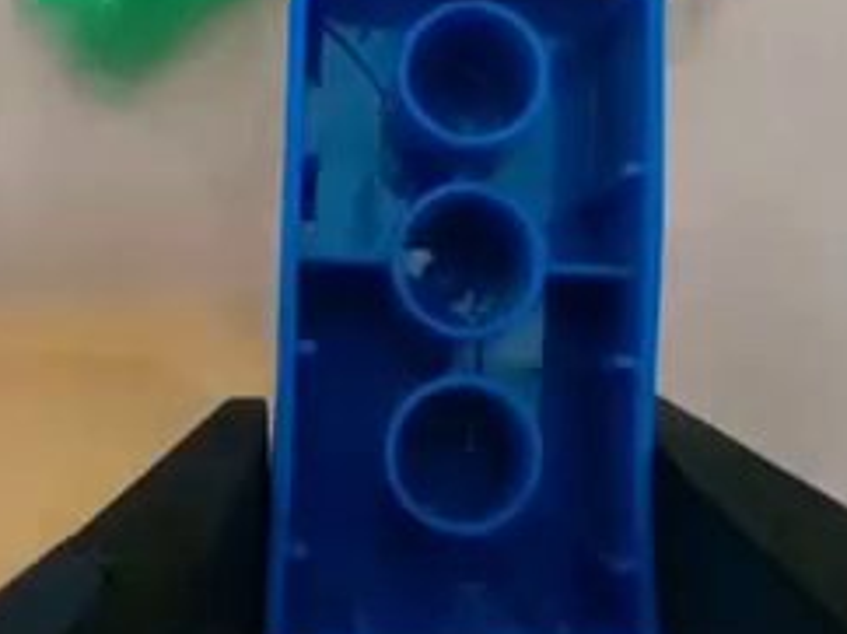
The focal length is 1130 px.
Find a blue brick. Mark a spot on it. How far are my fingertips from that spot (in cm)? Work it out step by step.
Where the fingertips would meet: at (433, 442), depth ≈ 10.9 cm
Blue brick: at (467, 260), depth ≈ 9.6 cm
Ahead = object depth − fingertip depth = 9.6 − 10.9 = -1.3 cm
Right of the fingertips ≈ 0.2 cm
Down from the fingertips ≈ -1.8 cm
Total distance = √(ahead² + right² + down²) = √((-1.3)² + 0.2² + (-1.8)²) = 2.2 cm
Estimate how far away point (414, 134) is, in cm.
9.1
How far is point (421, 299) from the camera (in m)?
0.10
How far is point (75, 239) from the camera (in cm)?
27.4
